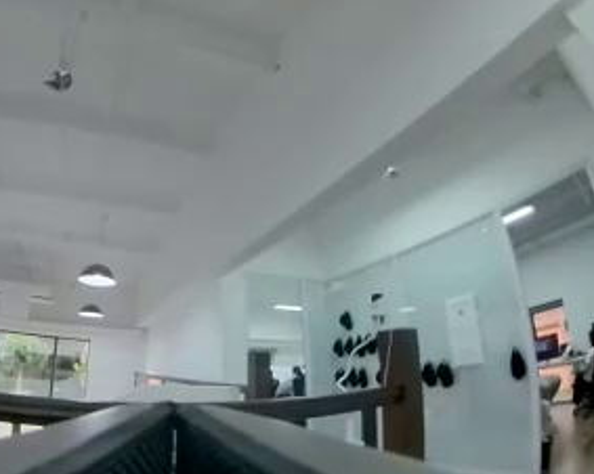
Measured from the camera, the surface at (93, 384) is 199.5 in away.
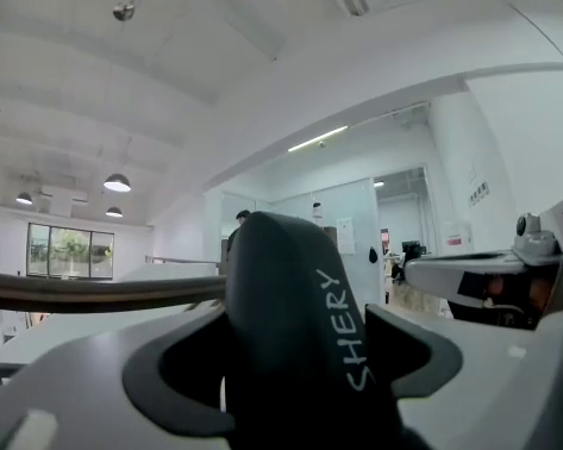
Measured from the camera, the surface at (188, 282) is 20.9 in away.
